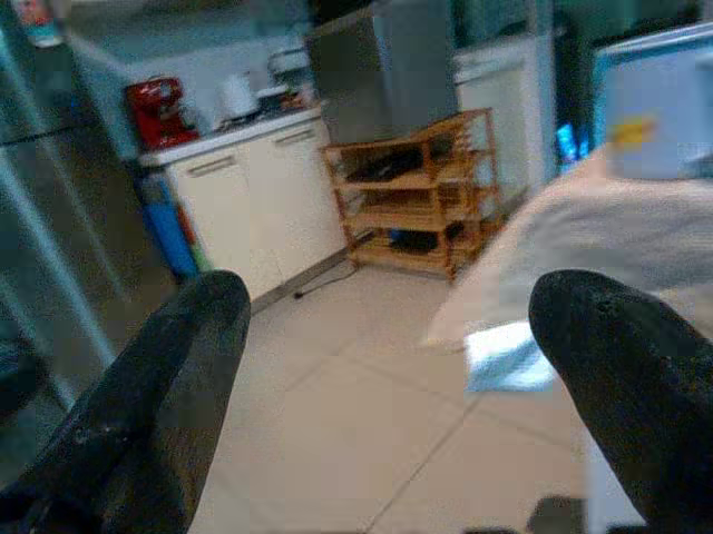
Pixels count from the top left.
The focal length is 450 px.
Can you tell how far the spot at pixel [390, 513] is from the camera (cm)? A rough figure will do.
97 centimetres.
What's the depth of the spot at pixel [598, 363] in this frame (cm)? A rough figure will do.
8 centimetres.
Which of the spot at pixel [165, 313] or the spot at pixel [677, 124] is the shorter distance from the camera?
The spot at pixel [165, 313].
In this image, is the spot at pixel [563, 363] over 14 centimetres away from the camera? (Y/N)
N.
camera to the spot at pixel [612, 168] distance pls
Give it in cm. A rough figure will do.
32 centimetres.
Kindly provide the distance between the spot at pixel [563, 363] and the spot at pixel [686, 345]. Give it in cm. A rough figure will do.
3 centimetres.
please estimate depth for the spot at pixel [686, 345]
Give it in cm. A rough figure will do.
7 centimetres.
